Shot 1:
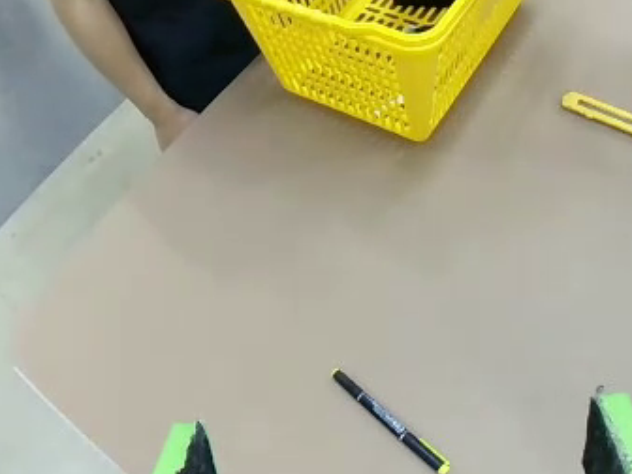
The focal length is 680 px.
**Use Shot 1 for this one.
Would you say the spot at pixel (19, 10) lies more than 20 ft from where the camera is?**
no

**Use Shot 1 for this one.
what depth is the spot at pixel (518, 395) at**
Depth: 2 ft.

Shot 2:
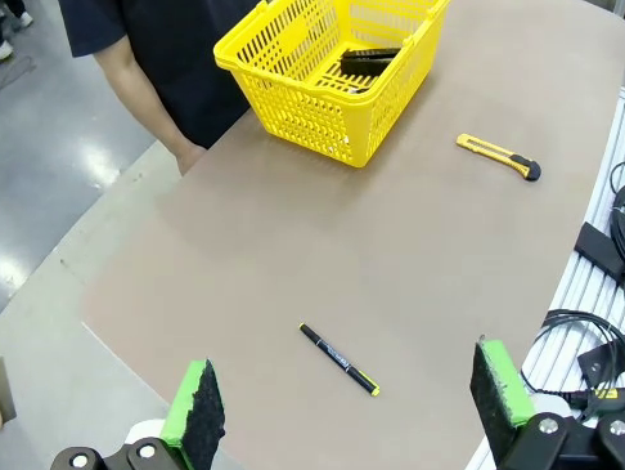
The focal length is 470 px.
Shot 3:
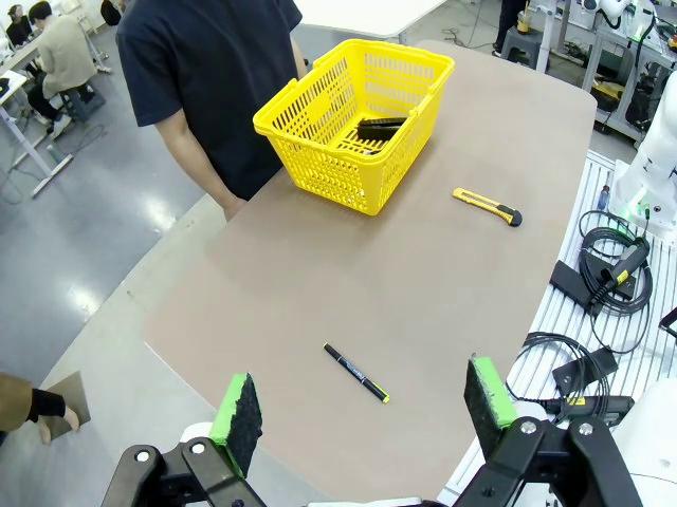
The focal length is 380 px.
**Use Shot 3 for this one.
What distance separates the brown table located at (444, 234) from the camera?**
It's about 2 ft away.

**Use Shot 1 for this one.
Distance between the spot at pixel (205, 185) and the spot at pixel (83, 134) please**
roughly 5 ft

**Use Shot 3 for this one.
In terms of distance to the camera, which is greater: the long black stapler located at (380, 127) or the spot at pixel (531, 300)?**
The long black stapler located at (380, 127) is deeper.

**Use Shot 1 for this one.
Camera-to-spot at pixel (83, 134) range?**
About 7 ft.

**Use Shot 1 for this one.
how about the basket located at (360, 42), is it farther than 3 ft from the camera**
no

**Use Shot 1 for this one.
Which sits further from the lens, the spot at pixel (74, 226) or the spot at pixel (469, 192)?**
The spot at pixel (74, 226) is more distant.

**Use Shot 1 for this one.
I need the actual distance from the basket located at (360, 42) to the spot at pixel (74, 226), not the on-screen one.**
Estimated: 5 ft.

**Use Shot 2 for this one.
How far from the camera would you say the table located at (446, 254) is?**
The camera is 2 ft from the table located at (446, 254).

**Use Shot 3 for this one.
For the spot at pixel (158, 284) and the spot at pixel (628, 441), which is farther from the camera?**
The spot at pixel (158, 284) sits farther back.

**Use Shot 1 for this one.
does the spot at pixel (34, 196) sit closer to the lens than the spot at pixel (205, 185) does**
no

